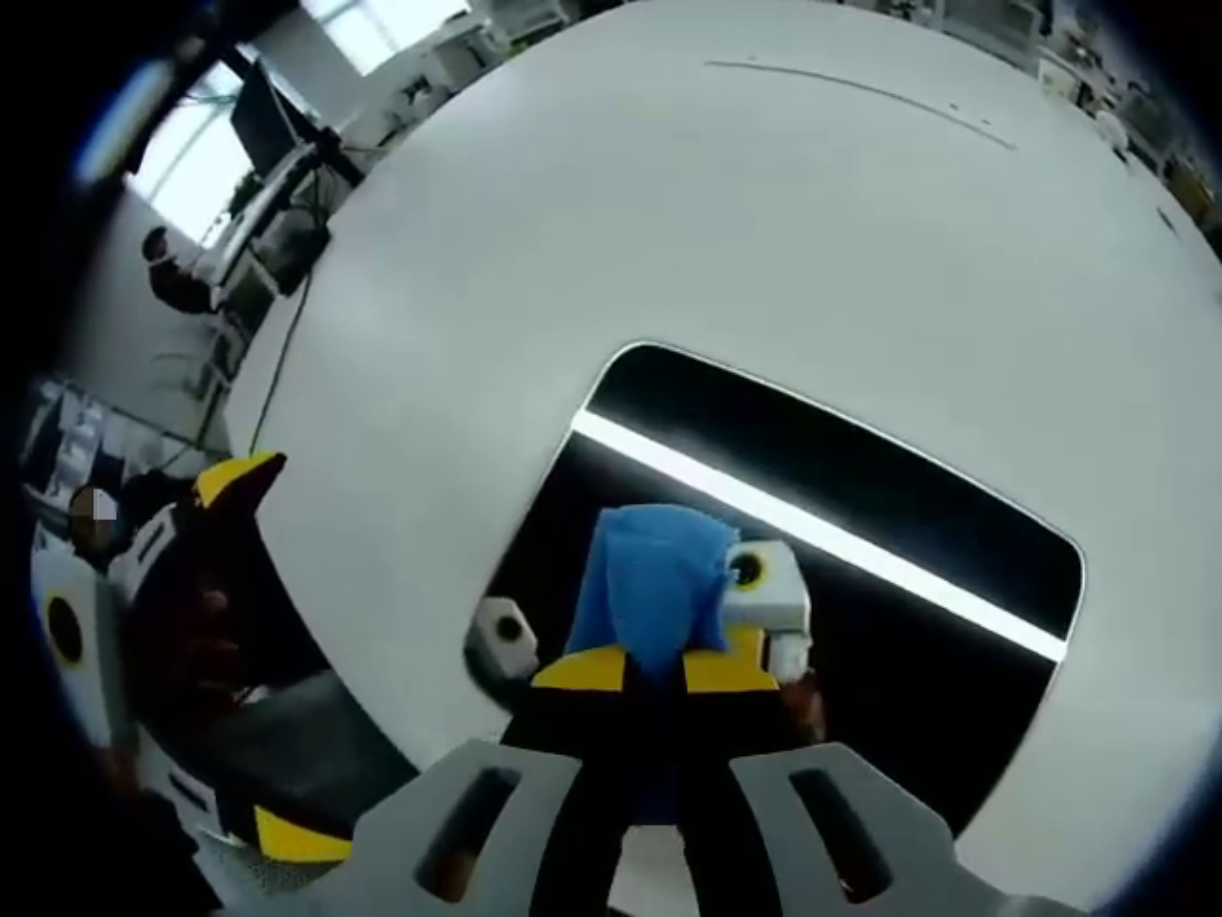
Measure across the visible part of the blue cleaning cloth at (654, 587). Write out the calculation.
True size ~ 4.0 cm
Edge pixels: (585, 570), (718, 604)
Apparent size = sqrt((718 - 585)**2 + (604 - 570)**2) = 137 px
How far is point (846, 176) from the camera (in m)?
0.166
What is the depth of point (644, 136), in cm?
21.5
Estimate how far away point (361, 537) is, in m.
0.186
